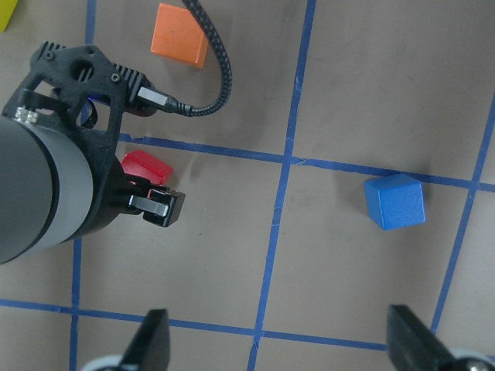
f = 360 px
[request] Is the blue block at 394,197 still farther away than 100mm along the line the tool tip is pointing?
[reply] yes
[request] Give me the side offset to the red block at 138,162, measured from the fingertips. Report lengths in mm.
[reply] 133mm to the left
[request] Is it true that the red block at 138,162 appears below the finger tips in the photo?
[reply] no
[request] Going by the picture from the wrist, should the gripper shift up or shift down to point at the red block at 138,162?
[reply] up
